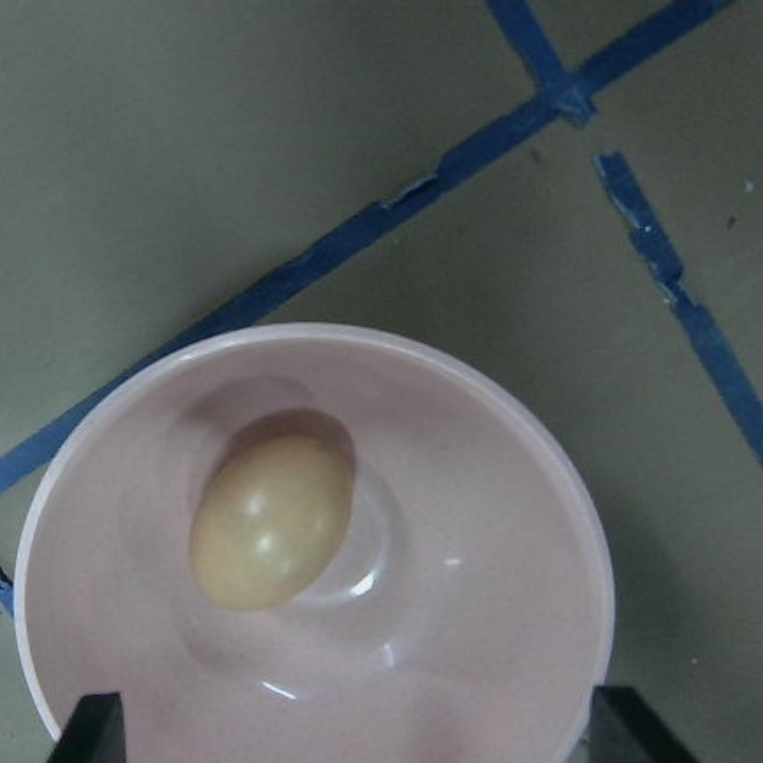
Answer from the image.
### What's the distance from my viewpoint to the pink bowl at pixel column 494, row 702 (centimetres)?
23.2

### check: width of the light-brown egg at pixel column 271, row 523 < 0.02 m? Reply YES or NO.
NO

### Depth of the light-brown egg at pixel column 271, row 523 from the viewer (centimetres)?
23.2

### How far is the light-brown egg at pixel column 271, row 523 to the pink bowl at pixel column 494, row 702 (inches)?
3.2

